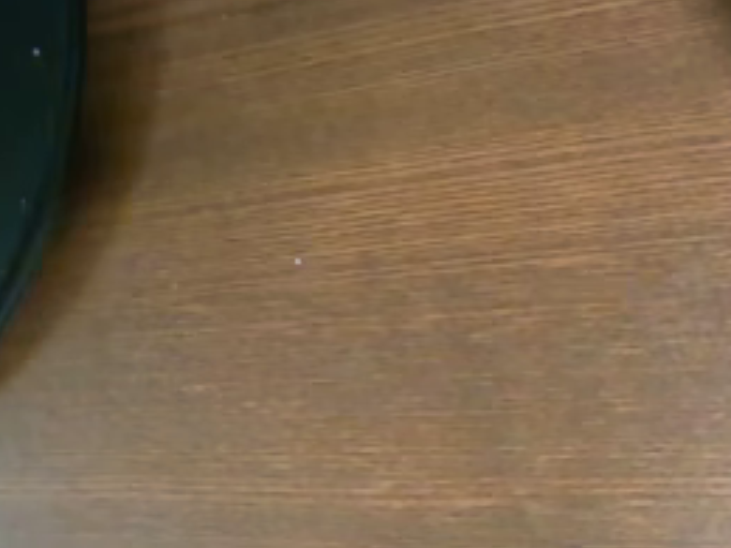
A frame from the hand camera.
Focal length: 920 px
pixel column 9, row 113 depth value	35.2 cm.
pixel column 220, row 462 depth from viewpoint	32.1 cm.
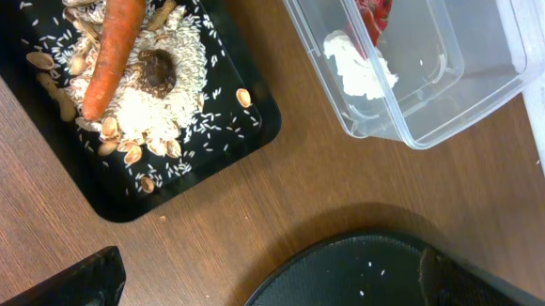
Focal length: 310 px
pixel column 240, row 202 depth value	33.3 cm.
pixel column 119, row 72 depth from viewpoint	27.0 cm.
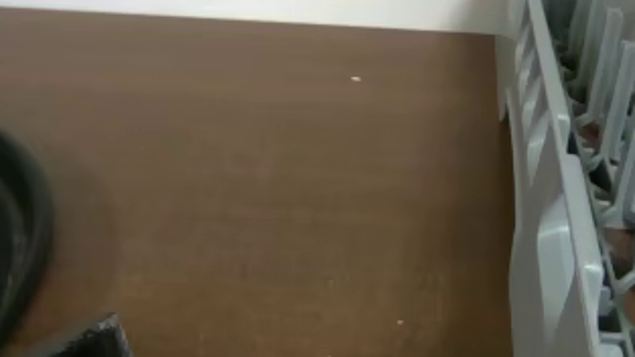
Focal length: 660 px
pixel column 222, row 57 depth value	56.6 cm.
pixel column 216, row 90 depth from viewpoint	52.3 cm.
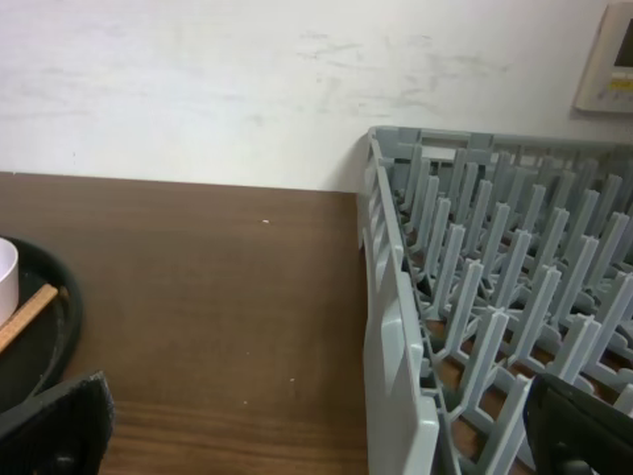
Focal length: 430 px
pixel column 210, row 356 depth value	33.2 cm.
pixel column 98, row 95 depth from viewpoint	56.6 cm.
